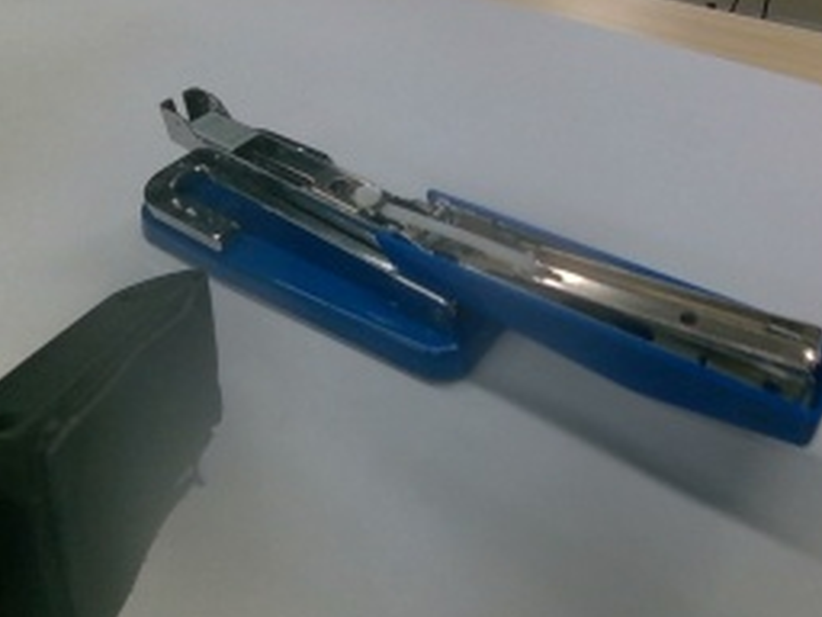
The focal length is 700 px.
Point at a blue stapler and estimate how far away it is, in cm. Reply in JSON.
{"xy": [409, 274], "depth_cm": 19.0}
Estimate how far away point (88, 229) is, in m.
0.244
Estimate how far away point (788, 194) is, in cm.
24.3
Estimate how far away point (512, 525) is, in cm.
15.8
